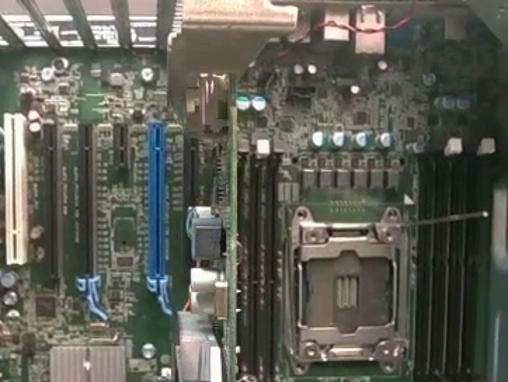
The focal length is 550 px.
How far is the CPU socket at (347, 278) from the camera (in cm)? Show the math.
True size ~ 8.4 cm
Endpoints: (347, 224), (347, 361)
Size in pixels = 361 - 224 = 137 px
Depth = focal length * true size / size in pixels = 550 * 8.4 / 137 = 33.7 cm
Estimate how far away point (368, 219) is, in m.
0.336
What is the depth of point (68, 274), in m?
0.330
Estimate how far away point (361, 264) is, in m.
0.335
